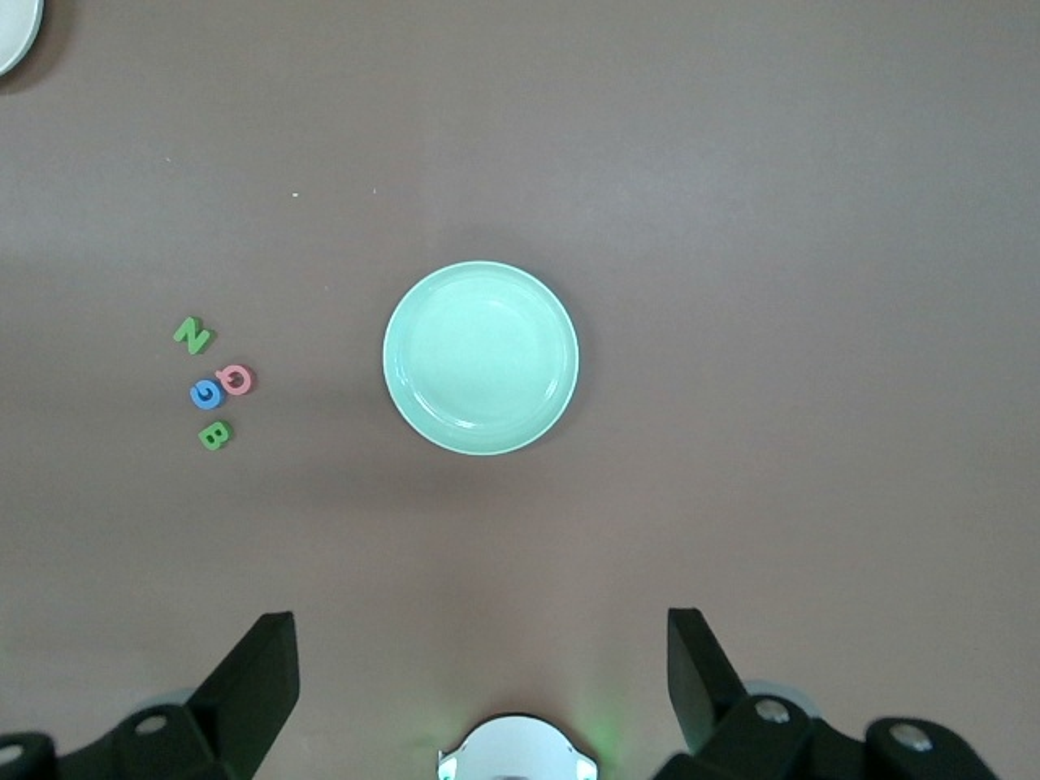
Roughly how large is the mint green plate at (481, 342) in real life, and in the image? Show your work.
True span ~ 19.8 cm
Edges: (481, 260), (481, 454)
Span in pixels = 454 - 260 = 194 px
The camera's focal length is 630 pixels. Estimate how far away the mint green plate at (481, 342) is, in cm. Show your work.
Depth = focal length * true span / span in pixels = 630 * 19.8 / 194 = 64.3 cm
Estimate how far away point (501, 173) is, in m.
0.63
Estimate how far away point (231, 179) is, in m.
0.64
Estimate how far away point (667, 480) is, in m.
0.68
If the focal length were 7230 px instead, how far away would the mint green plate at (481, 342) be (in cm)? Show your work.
Depth = focal length * true span / span in pixels = 7230 * 19.8 / 194 = 737.9 cm
